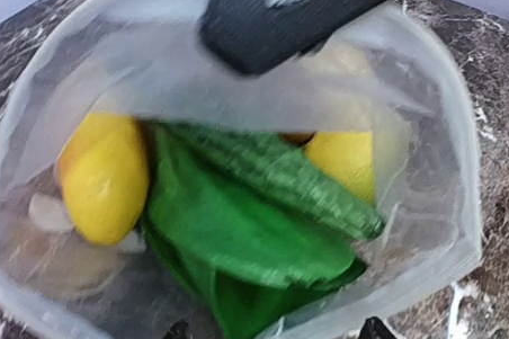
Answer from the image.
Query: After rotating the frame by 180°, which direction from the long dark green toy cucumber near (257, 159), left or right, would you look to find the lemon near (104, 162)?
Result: right
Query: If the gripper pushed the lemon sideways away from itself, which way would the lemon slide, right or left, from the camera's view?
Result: left
